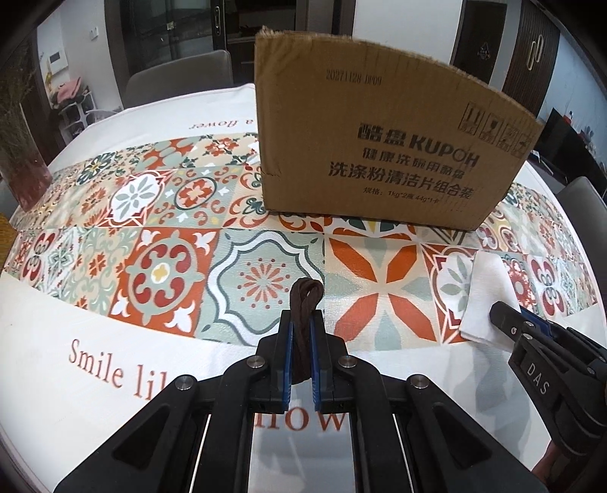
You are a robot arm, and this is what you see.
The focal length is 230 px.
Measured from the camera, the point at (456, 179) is 0.157 meters away.
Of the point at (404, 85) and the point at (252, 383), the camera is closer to the point at (252, 383).
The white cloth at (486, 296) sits 0.147 meters from the camera.
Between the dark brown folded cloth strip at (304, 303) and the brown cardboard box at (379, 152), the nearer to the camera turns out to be the dark brown folded cloth strip.
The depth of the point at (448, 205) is 0.183 meters.
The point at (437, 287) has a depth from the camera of 0.178 meters.
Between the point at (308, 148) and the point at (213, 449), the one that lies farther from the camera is the point at (308, 148).
